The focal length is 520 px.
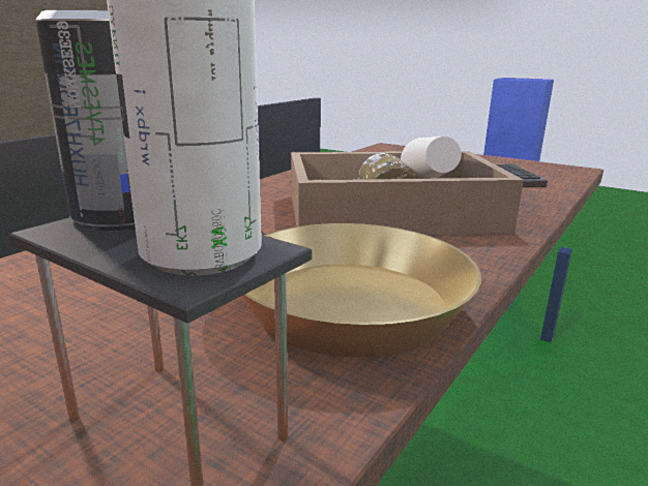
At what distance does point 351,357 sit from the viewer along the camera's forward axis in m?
0.435

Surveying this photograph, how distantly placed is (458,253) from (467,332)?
0.095 metres

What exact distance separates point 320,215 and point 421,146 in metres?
0.198

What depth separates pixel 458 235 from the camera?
2.369ft

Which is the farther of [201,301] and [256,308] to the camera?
[256,308]

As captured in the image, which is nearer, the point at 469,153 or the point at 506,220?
the point at 506,220

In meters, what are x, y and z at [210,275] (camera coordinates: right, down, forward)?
(-0.056, 0.016, 0.256)

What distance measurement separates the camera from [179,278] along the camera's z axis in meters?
0.252

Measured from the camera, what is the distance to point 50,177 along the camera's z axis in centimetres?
84.9

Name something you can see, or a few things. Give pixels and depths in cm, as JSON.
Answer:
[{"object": "cup", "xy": [432, 156], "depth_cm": 75.0}, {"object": "pan", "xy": [367, 290], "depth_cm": 54.7}, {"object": "jar", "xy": [187, 102], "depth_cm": 22.1}]

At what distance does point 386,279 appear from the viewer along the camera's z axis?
57.2 centimetres

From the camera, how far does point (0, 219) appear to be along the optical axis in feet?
2.609

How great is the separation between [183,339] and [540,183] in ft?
2.859

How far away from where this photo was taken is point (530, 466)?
1566 mm

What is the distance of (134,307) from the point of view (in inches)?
19.99

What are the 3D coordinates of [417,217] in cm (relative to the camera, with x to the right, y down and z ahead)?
(12.6, -3.4, 71.2)

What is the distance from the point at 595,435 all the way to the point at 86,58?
188.5 centimetres
